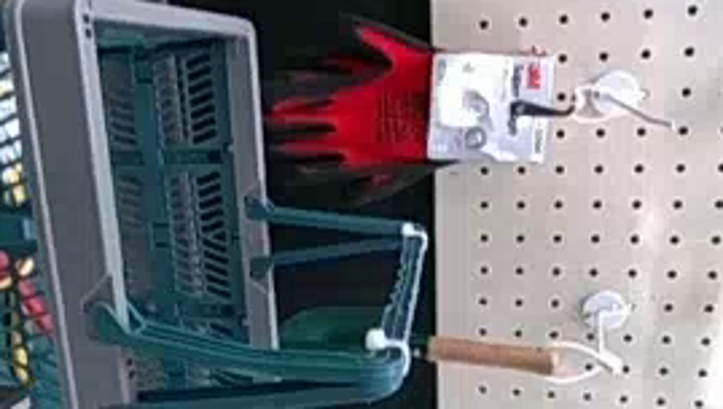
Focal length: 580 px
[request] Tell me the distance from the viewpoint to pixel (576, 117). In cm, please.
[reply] 46.2 cm
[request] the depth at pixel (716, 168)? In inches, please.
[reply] 18.1 in
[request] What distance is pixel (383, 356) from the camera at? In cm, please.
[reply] 22.6 cm
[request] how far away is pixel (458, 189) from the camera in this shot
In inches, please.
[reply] 19.4 in
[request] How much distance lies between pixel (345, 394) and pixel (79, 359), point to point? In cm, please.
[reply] 11.0 cm
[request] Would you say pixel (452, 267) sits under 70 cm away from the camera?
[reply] Yes
